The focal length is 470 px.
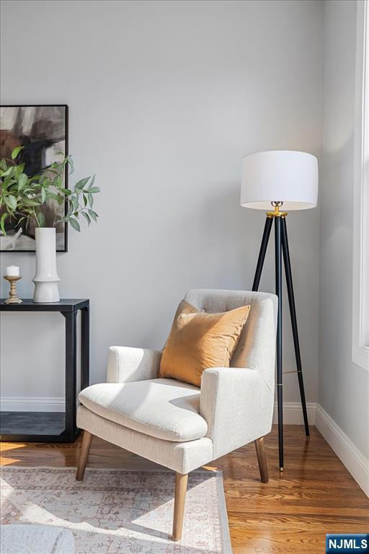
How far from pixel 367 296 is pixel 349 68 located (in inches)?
46.6

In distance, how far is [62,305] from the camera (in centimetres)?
262

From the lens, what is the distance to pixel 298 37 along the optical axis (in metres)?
2.92

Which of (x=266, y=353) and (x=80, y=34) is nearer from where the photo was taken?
(x=266, y=353)

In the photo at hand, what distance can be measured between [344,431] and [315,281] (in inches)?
36.8

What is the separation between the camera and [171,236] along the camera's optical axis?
2.99 m

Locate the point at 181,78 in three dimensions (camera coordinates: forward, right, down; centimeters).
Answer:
(296, -2, -125)

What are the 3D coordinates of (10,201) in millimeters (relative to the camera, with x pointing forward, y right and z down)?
(2631, -977, -423)

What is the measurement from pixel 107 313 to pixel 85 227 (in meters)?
0.57

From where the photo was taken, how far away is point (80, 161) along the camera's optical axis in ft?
9.89

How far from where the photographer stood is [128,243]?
3012 millimetres

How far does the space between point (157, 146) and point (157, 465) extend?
189 cm

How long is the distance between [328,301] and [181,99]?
1.55m

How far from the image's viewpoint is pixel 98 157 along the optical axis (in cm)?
301

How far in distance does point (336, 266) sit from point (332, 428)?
90 centimetres

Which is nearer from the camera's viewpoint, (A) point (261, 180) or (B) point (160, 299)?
(A) point (261, 180)

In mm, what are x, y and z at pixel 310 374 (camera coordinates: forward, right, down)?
(2980, 804, 617)

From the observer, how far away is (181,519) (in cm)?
171

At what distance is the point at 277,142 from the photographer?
2951 mm

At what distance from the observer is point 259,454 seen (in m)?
2.17
